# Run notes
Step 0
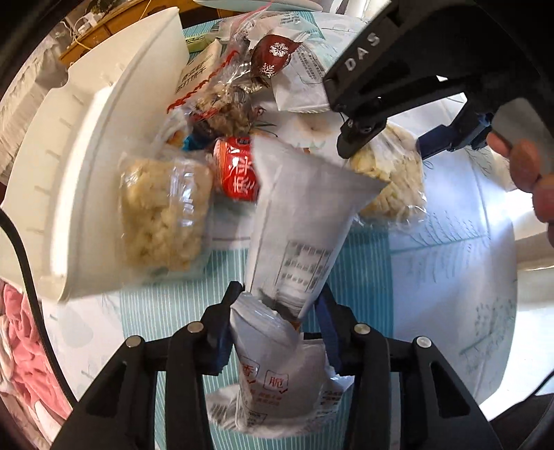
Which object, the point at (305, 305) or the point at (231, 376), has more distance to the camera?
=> The point at (231, 376).
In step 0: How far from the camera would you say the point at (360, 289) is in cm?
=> 15.1 cm.
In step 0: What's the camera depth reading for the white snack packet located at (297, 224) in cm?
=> 8.2 cm.
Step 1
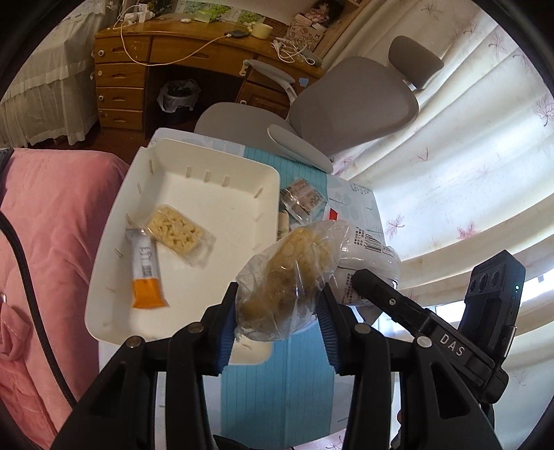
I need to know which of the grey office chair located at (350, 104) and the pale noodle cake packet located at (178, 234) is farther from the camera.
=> The grey office chair.
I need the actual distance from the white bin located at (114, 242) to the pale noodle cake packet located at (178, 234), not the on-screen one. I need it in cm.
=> 10.4 cm.
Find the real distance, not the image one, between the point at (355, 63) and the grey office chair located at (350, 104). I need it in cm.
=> 25.3 cm.
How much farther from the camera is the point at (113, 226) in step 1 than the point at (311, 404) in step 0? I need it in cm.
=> 15.0 cm.
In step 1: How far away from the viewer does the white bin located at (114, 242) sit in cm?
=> 24.1 cm.
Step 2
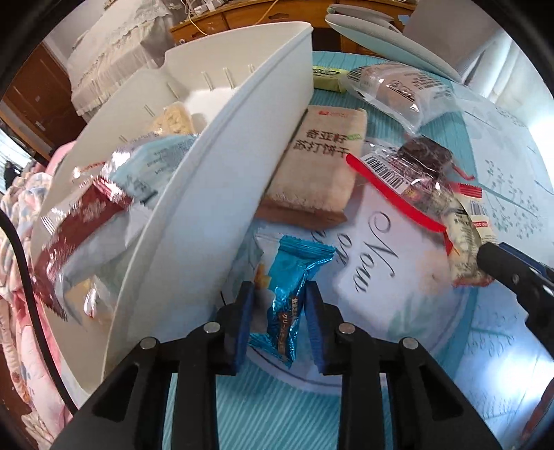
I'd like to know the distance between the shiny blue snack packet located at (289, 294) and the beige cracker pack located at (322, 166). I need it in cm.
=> 9.1 cm.
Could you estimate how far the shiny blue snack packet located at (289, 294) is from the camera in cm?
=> 11.2 cm.
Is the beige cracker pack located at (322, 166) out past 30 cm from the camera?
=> No.
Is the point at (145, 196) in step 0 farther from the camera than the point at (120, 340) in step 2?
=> Yes.
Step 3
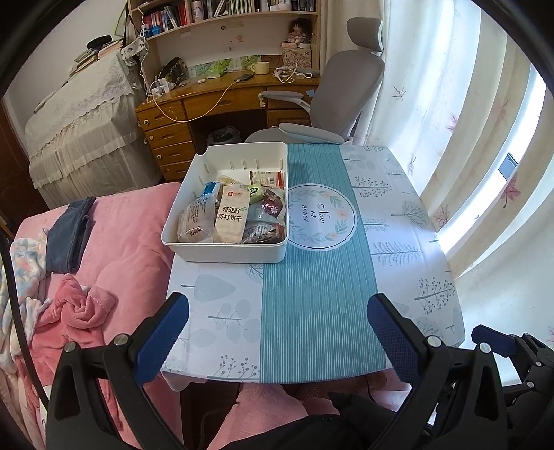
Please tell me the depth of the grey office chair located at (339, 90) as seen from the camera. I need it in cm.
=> 72.0 cm.
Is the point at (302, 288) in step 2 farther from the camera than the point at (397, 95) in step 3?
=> No.
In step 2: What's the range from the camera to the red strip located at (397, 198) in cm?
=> 12.7 cm.
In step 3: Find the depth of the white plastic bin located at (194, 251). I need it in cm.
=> 37.8 cm.
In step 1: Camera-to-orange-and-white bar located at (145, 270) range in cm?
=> 27.2 cm.
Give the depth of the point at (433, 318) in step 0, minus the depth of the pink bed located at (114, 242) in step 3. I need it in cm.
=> -48.5 cm.
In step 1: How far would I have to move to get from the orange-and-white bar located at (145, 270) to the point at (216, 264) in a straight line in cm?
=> 11.9 cm.
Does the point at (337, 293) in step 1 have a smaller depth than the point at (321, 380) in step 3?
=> Yes.
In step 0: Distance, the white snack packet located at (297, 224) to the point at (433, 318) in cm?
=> 16.9 cm.
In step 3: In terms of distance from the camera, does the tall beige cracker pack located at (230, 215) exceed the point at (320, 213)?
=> No.
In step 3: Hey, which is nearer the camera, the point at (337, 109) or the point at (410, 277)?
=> The point at (410, 277).
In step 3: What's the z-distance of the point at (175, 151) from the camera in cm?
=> 126.1 cm.
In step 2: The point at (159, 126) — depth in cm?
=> 18.8 cm.
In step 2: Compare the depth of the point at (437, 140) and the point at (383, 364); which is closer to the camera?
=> The point at (383, 364).
